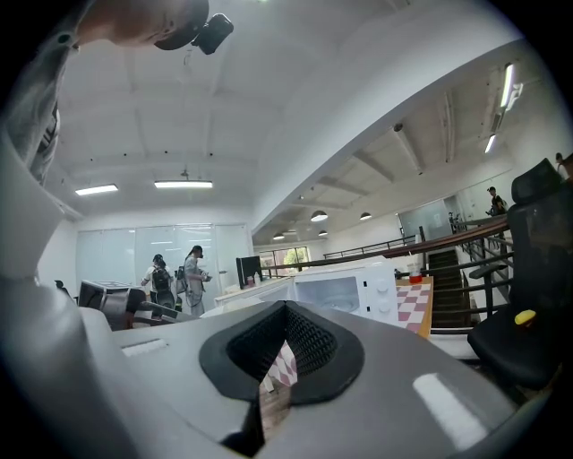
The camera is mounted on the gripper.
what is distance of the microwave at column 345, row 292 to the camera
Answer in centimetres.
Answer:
69.6 cm
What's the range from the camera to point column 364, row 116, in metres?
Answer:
1.083 m
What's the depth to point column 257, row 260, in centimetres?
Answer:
238.8 cm
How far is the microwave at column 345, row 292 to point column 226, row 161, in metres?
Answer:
3.720 m
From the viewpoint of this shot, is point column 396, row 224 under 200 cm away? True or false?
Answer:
False
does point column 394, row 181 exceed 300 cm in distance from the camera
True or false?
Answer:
True
